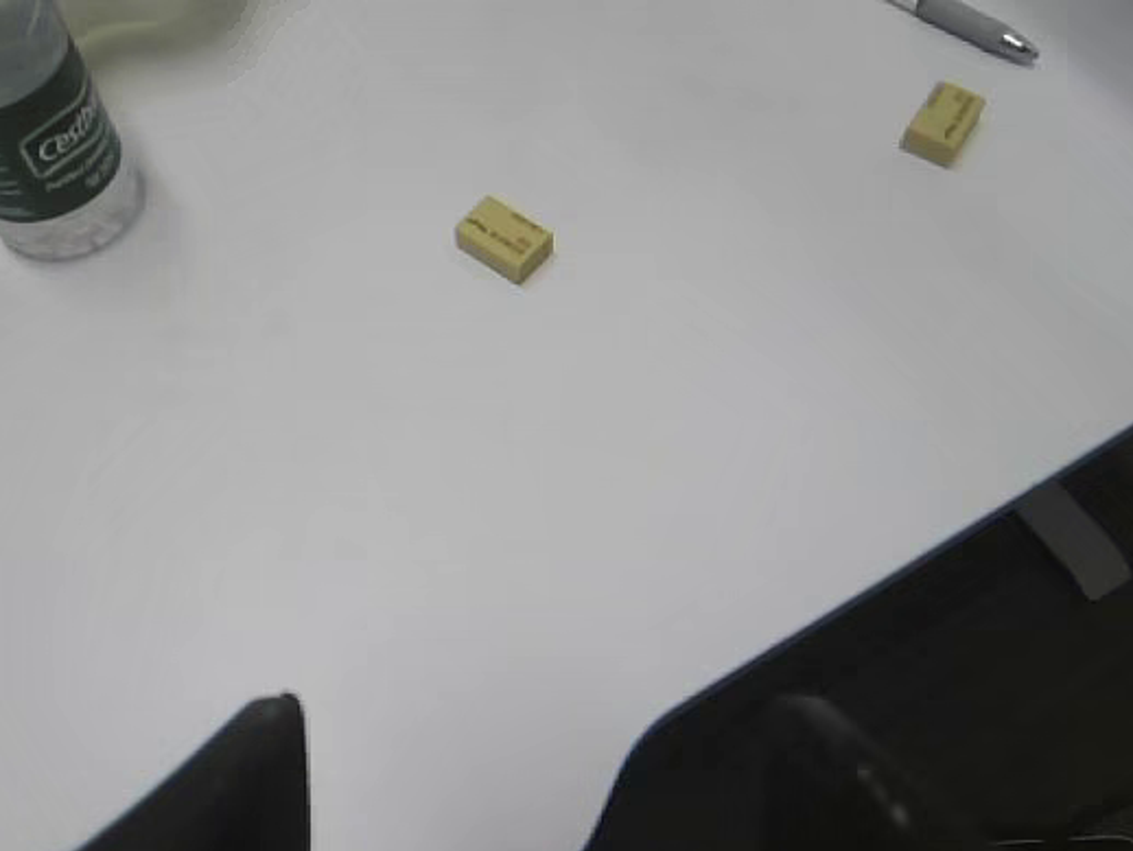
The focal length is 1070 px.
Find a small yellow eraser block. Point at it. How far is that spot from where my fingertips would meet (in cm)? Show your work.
Where the fingertips would meet: pixel (532, 804), depth: about 12.0 cm
Small yellow eraser block: pixel (495, 235), depth: about 40.2 cm
Ahead = object depth - fingertip depth = 40.2 - 12.0 = 28.2 cm
Right of the fingertips: about -0.7 cm
Down from the fingertips: about -12.9 cm
Total distance = sqrt(ahead^2 + right^2 + down^2) = sqrt(28.2^2 + (-0.7)^2 + (-12.9)^2) = 31.0 cm
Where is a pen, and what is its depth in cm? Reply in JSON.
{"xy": [991, 33], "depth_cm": 45.2}
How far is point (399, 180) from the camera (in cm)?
42.9
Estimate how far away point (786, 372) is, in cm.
38.4
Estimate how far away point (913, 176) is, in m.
0.425
